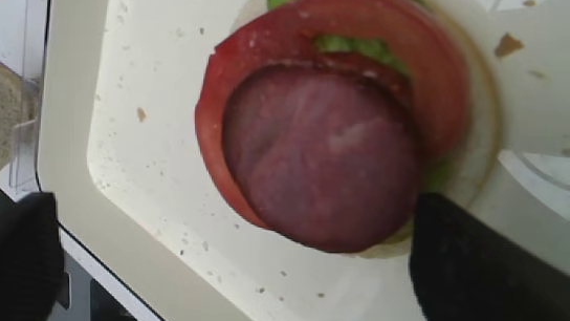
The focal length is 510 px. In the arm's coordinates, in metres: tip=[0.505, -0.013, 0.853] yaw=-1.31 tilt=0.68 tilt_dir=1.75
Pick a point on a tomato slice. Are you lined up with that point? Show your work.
Tomato slice: at (402, 50)
Going straight down, the gripper lands at: (309, 179)
Offset right in the picture: about 0.017 m
Offset up in the picture: about 0.038 m
Picture right, in the arm's axes = (cos(yaw), sin(yaw)) = (cos(-1.31), sin(-1.31)) = (0.258, -0.966)
Picture up, in the arm's axes = (-sin(yaw), cos(yaw)) = (0.966, 0.258)
Move = offset right * picture right + offset up * picture up = 0.017 * (0.258, -0.966) + 0.038 * (0.966, 0.258) = (0.041, -0.007) m
New position = tip + move = (0.505, -0.013) + (0.041, -0.007) = (0.546, -0.020) m
Length of the move = sqrt(0.041^2 + (-0.007)^2) = 0.042 m
Lined up (within 0.02 m)? 0.042 >= 0.02, so no
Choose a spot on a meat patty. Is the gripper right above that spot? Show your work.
Meat patty: at (319, 154)
Going straight down, the gripper lands at: (309, 179)
Offset right in the picture: about 0.002 m
Offset up in the picture: about 0.008 m
Picture right, in the arm's axes = (cos(yaw), sin(yaw)) = (cos(-1.31), sin(-1.31)) = (0.258, -0.966)
Picture up, in the arm's axes = (-sin(yaw), cos(yaw)) = (0.966, 0.258)
Move = offset right * picture right + offset up * picture up = 0.002 * (0.258, -0.966) + 0.008 * (0.966, 0.258) = (0.008, 0.000) m
New position = tip + move = (0.505, -0.013) + (0.008, 0.000) = (0.513, -0.013) m
Length of the move = sqrt(0.008^2 + 0.000^2) = 0.008 m
Lined up (within 0.02 m)? 0.008 < 0.02, so yes
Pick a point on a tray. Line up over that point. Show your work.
Tray: at (150, 14)
Going straight down, the gripper lands at: (309, 179)
Offset right in the picture: about -0.099 m
Offset up in the picture: about 0.031 m
Picture right, in the arm's axes = (cos(yaw), sin(yaw)) = (cos(-1.31), sin(-1.31)) = (0.258, -0.966)
Picture up, in the arm's axes = (-sin(yaw), cos(yaw)) = (0.966, 0.258)
Move = offset right * picture right + offset up * picture up = -0.099 * (0.258, -0.966) + 0.031 * (0.966, 0.258) = (0.004, 0.104) m
New position = tip + move = (0.505, -0.013) + (0.004, 0.104) = (0.509, 0.091) m
Length of the move = sqrt(0.004^2 + 0.104^2) = 0.104 m
Already lined up (within 0.02 m)? 0.104 >= 0.02, so no
